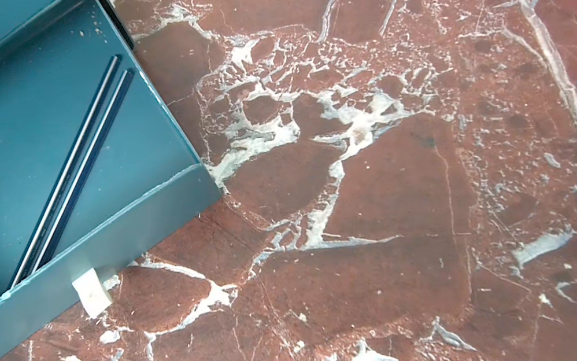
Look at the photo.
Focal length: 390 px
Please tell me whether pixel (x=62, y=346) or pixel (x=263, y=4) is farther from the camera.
Pixel (x=263, y=4)

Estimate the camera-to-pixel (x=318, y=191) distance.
Approximately 0.258 m

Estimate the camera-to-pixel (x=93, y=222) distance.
Approximately 0.251 m

